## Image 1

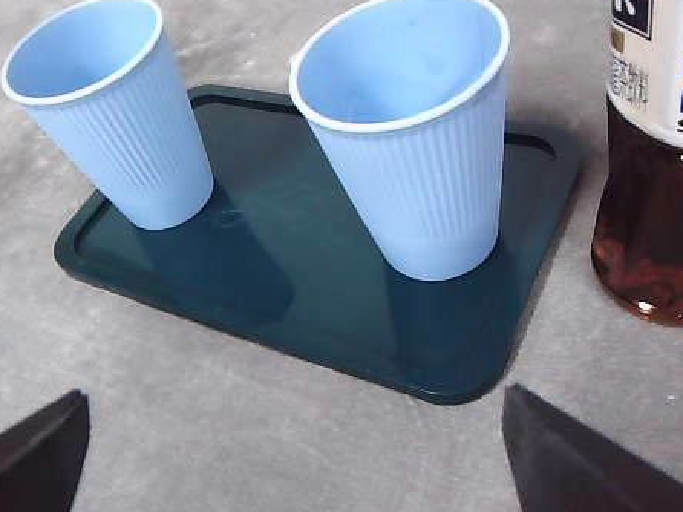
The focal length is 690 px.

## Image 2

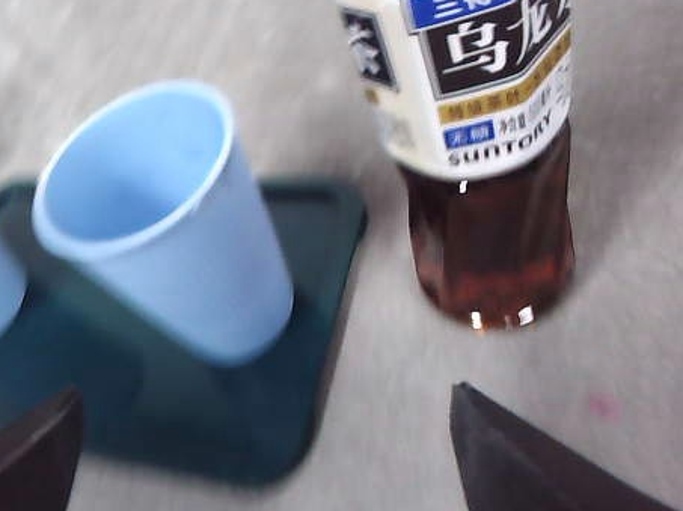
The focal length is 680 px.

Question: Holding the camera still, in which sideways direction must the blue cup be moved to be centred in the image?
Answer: right

